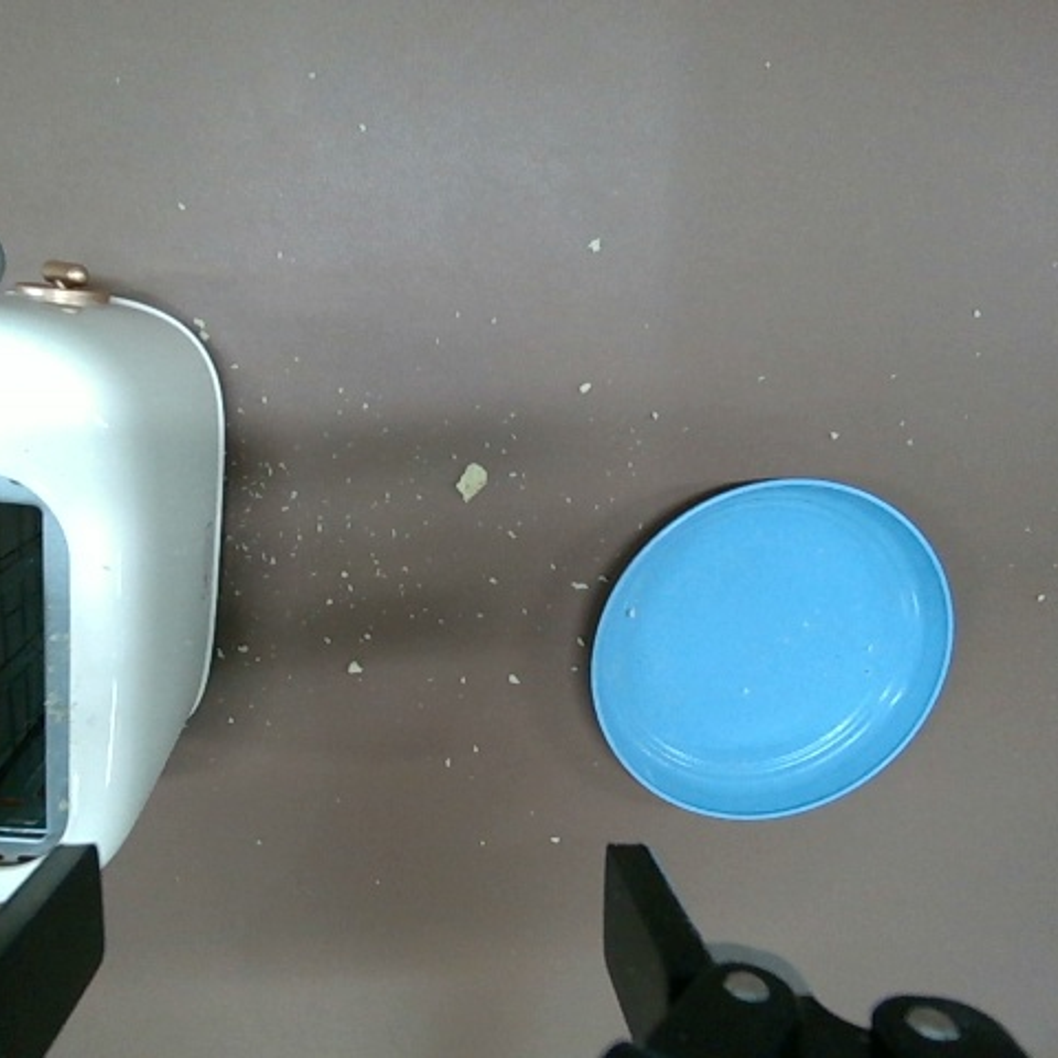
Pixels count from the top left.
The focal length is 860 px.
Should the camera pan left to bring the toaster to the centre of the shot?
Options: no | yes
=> yes
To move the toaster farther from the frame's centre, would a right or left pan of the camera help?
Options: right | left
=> right
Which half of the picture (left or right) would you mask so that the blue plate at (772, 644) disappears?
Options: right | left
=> right
